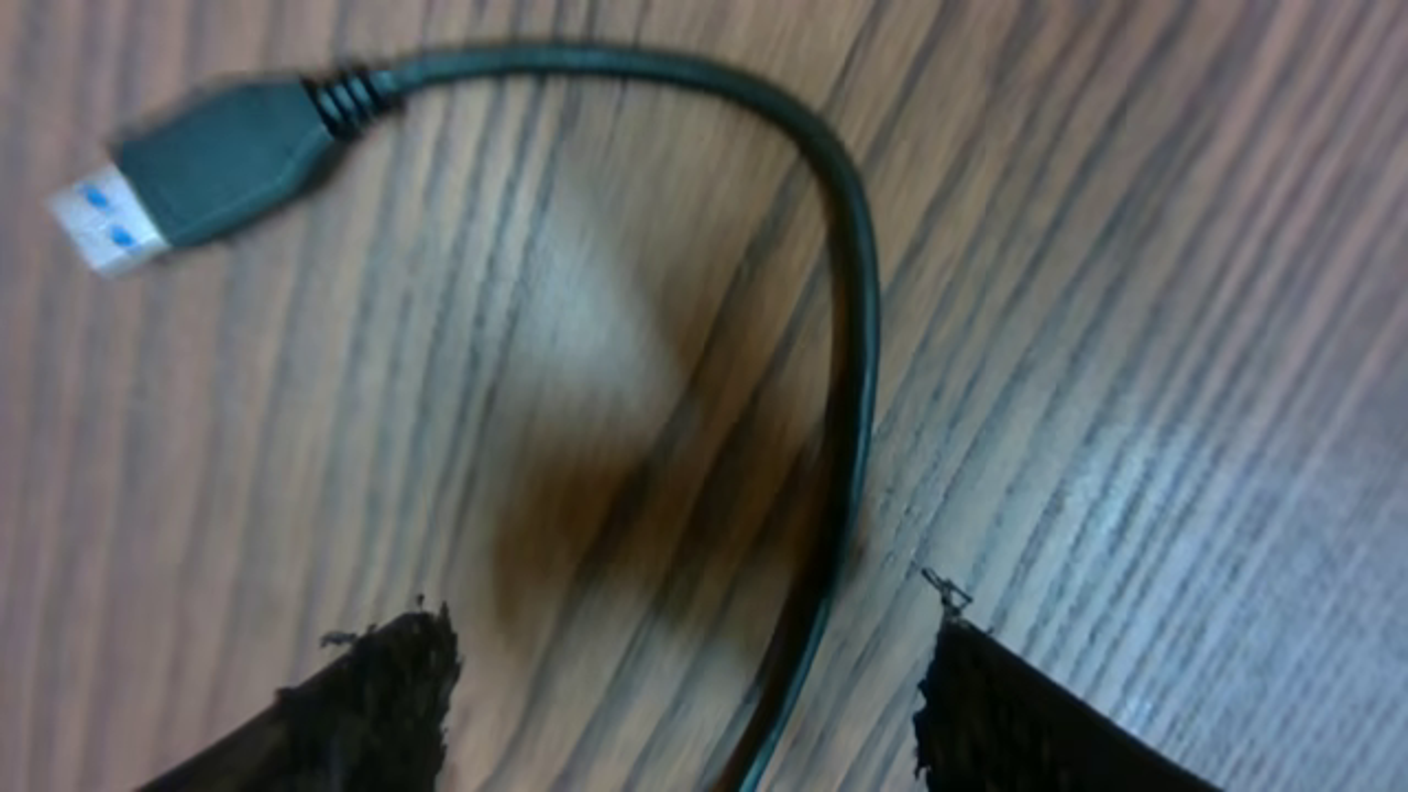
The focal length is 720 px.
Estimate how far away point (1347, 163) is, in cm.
9.5
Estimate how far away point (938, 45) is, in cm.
9.5
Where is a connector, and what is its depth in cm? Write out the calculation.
Pixel: (212, 166)
Opposite edges: (73, 238), (382, 73)
Size in pixels = sqrt((382 - 73)^2 + (238 - 73)^2) = 350 px
Physical size: about 5.0 cm
Depth = focal length * physical size / size in pixels = 720 * 5.0 / 350 = 10.3 cm
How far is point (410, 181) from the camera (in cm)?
10.3
